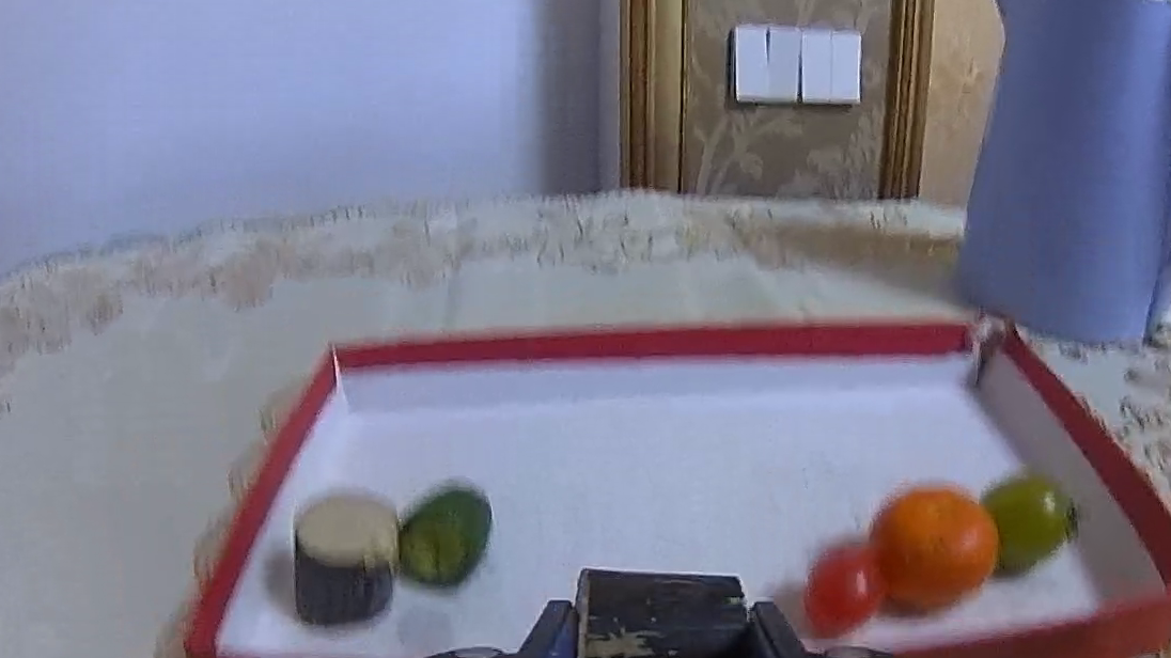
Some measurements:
width (the red tomato near column 845, row 591):
2.5 centimetres.
sensor-to-red tray distance:
32.9 centimetres.
